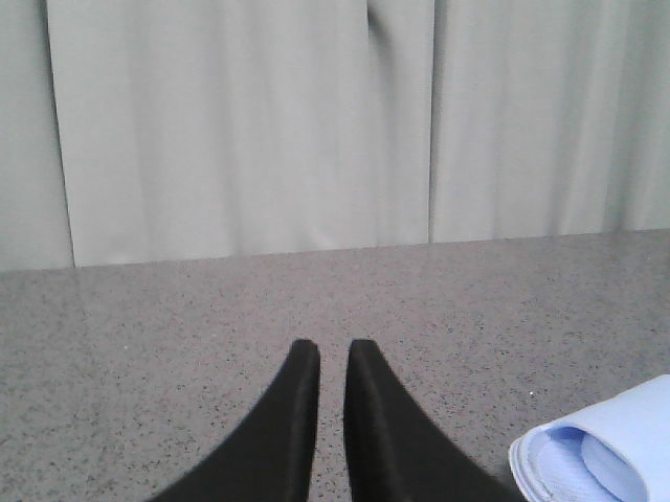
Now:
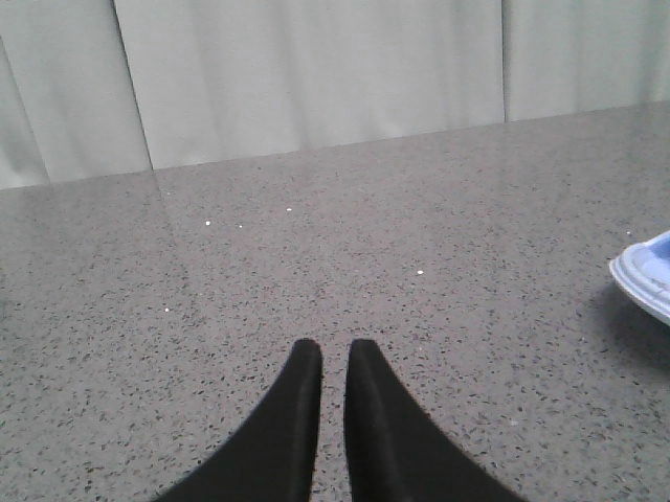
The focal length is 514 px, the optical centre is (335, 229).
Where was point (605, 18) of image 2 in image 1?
[520, 158]
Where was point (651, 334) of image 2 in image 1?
out of view
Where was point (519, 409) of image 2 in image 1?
out of view
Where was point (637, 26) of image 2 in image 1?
[547, 167]
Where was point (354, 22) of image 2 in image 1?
[295, 141]
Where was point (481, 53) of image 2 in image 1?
[410, 180]
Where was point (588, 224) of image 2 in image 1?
[496, 378]
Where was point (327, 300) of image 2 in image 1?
hidden
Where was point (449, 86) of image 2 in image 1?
[380, 205]
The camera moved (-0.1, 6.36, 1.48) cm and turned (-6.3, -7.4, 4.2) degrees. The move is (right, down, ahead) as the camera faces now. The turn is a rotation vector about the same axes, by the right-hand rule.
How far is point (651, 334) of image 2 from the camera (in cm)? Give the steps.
Match in image 1: out of view, so can't triangulate
Depth: about 26.1 cm
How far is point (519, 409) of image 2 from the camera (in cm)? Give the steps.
Match in image 1: out of view, so can't triangulate
Depth: about 22.6 cm
